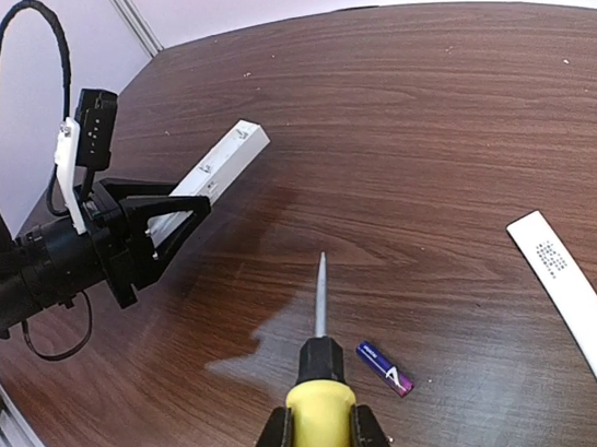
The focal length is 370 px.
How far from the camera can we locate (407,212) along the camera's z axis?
0.275 m

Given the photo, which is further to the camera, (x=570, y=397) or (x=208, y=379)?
(x=208, y=379)

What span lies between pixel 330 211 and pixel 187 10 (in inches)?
24.46

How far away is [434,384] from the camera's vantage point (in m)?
0.197

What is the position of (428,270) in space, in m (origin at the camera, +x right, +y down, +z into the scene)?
(0.088, 0.032, 0.242)

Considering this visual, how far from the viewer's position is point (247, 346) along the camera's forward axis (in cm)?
25.8

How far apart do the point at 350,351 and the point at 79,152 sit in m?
0.217

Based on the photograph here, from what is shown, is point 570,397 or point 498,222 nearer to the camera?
point 570,397

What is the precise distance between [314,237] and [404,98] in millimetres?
176

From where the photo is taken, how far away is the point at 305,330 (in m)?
0.249

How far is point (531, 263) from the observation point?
0.210 meters

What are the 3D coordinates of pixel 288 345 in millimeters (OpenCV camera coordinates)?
(-8, 84, 247)

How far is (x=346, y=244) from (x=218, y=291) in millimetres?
111

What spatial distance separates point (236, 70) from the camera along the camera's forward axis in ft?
1.712

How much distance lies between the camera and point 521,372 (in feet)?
0.591

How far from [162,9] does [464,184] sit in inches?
28.93

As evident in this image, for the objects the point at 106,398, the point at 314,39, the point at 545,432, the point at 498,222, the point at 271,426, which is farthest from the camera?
the point at 314,39

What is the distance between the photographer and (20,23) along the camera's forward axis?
506mm

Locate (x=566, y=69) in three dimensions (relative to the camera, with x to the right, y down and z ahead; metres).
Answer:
(0.282, -0.165, 0.297)

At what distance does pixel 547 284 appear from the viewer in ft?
0.652

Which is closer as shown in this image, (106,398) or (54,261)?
(54,261)

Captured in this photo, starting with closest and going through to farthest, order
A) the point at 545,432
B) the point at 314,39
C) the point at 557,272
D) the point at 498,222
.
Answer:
the point at 545,432
the point at 557,272
the point at 498,222
the point at 314,39

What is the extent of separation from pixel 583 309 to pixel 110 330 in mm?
387
